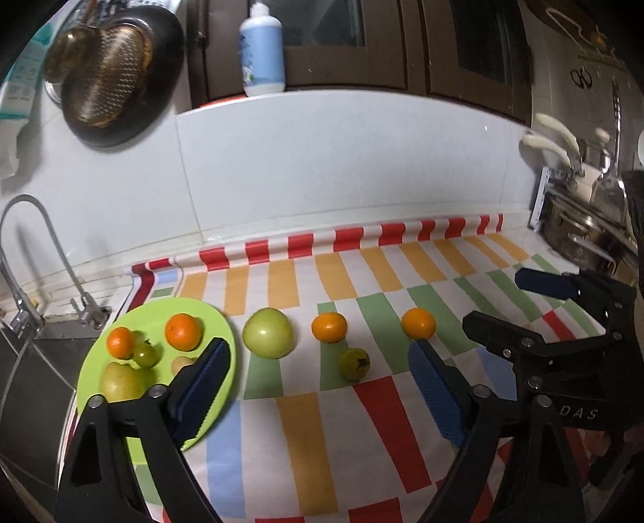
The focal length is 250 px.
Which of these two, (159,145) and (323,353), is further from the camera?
(159,145)

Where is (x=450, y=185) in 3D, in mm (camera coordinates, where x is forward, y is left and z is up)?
(380, -236, 158)

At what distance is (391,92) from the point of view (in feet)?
1.07

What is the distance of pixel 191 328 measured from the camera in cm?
22.8

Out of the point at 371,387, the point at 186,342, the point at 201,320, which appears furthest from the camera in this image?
the point at 201,320

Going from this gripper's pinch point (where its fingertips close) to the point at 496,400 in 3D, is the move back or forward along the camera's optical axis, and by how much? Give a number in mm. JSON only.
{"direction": "back", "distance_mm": 74}

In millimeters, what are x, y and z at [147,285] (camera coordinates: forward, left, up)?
(350, 293, -20)

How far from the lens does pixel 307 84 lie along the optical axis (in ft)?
1.01

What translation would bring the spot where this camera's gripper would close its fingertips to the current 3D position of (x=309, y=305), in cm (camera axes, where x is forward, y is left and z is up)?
(16.5, 1.1, -0.4)

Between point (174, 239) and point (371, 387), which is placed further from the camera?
point (174, 239)

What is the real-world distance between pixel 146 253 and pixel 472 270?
21.00 inches

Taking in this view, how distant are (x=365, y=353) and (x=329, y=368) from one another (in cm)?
4.0

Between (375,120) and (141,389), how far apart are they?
17.07 inches

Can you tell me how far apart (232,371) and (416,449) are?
17.2 centimetres

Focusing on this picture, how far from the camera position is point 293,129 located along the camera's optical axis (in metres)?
0.29

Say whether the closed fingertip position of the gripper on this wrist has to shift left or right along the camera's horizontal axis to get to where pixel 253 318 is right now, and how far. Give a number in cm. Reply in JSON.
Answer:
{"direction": "left", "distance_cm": 6.0}

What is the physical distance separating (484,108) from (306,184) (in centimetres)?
43.5

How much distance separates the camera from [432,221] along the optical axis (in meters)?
0.39

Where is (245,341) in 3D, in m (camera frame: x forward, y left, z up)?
(0.218, 0.069, -0.064)

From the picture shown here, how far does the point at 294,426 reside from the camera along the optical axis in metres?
0.17

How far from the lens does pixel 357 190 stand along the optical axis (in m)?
0.36

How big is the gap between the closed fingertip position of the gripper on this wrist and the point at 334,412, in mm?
100

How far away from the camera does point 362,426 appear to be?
172mm

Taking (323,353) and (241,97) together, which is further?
(241,97)

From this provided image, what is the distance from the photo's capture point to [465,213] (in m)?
0.41

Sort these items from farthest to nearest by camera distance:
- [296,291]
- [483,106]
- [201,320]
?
1. [483,106]
2. [296,291]
3. [201,320]

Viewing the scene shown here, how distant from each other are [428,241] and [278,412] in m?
0.36
